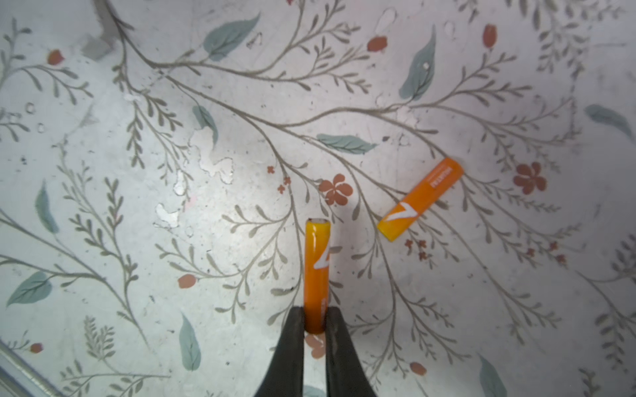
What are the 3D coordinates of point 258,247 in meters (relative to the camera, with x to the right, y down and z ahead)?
(-0.029, 0.027, 0.115)

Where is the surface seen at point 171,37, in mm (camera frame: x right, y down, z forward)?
(-74, -74, 113)

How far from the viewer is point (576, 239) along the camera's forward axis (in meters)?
0.101

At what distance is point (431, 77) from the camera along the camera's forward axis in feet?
0.337

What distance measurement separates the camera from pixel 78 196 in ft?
0.402

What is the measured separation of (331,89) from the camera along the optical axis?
4.21 inches

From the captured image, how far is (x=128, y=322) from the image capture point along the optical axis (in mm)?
124

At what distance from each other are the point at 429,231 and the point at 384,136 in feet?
0.158

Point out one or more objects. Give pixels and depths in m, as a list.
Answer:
- table (138,205): 0.120 m

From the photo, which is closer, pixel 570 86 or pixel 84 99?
pixel 570 86

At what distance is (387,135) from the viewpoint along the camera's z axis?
10.6cm

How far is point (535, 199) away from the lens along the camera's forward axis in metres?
0.101

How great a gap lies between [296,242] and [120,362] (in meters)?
0.122

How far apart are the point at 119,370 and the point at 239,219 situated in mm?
110

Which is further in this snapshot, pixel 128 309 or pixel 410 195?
pixel 128 309

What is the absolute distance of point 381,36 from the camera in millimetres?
104

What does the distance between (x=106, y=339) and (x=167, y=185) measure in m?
0.092
